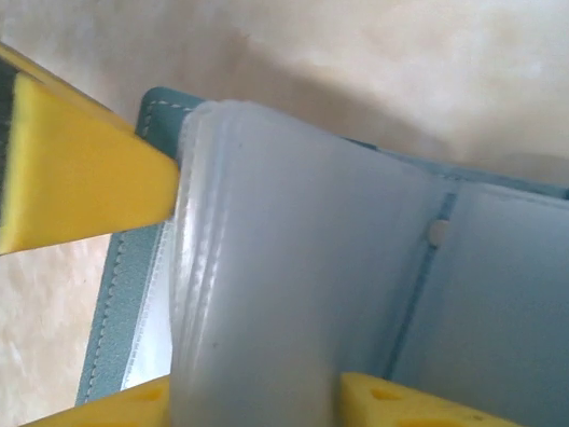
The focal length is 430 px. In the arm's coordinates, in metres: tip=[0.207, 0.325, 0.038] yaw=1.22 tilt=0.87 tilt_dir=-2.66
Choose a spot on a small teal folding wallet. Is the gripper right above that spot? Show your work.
Small teal folding wallet: at (497, 330)
Spot straight below the gripper: (267, 393)
Gap right in the image ≈ 0.042 m
Gap up in the image ≈ 0.014 m
Image right, in the arm's axes = (cos(yaw), sin(yaw)) = (cos(1.22), sin(1.22)) = (0.344, 0.939)
Image up, in the arm's axes = (-sin(yaw), cos(yaw)) = (-0.939, 0.344)
Move = gap right × image right + gap up × image up = 0.042 × (0.344, 0.939) + 0.014 × (-0.939, 0.344) = (0.001, 0.044) m
Target = tip + move = (0.207, 0.325) + (0.001, 0.044) = (0.208, 0.369) m
Distance to move = √(0.001² + 0.044²) = 0.044 m
Lined up (within 0.02 m)? 0.044 ≥ 0.02, so no
